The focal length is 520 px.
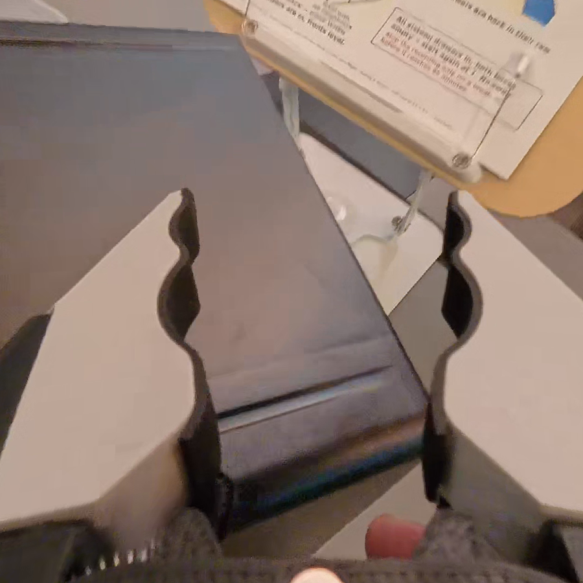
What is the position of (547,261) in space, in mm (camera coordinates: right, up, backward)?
(289, 37, -565)

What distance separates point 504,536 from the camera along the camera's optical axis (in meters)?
0.069

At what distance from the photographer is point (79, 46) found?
26.3 cm

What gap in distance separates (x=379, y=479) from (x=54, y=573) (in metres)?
0.143

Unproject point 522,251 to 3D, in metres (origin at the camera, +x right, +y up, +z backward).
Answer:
(0.048, 0.009, -0.104)

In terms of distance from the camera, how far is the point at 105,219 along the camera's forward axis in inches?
8.03

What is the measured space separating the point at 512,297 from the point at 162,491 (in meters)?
0.065

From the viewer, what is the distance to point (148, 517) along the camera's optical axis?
72mm

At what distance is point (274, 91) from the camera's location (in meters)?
0.643

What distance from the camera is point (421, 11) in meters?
0.363

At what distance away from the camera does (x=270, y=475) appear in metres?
0.163

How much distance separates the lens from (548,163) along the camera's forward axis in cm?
34.3

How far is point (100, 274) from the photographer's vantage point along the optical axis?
0.331 feet

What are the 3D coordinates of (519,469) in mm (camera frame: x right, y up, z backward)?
(29, -22, -66)
